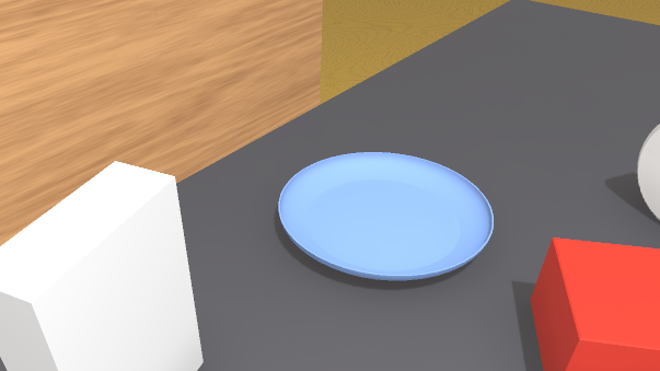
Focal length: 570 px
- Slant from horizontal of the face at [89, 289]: 90°
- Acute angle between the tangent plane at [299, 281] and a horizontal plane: 0°
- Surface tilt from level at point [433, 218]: 0°
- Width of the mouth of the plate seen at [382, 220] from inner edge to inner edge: 5.7 in
